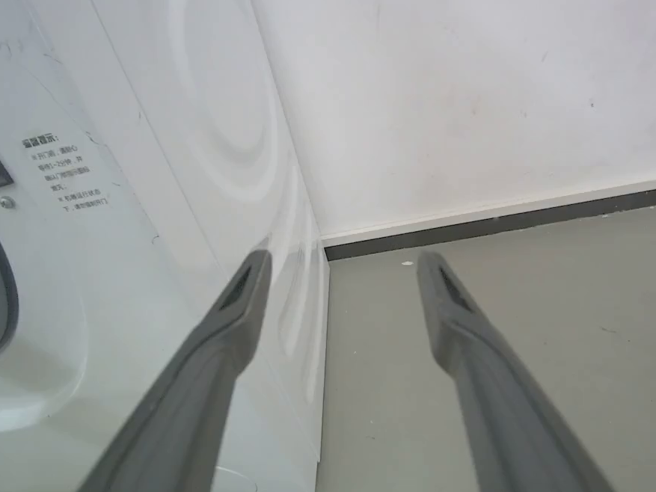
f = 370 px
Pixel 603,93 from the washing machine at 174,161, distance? about 76.2 cm
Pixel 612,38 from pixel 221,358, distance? about 82.9 cm
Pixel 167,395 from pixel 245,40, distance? about 55.3 cm
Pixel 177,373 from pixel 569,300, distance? about 72.6 cm
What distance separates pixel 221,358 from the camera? about 7.6 cm
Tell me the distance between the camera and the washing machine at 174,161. about 26.9 cm
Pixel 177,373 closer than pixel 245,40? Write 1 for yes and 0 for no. 1
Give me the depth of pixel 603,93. about 65.1 cm
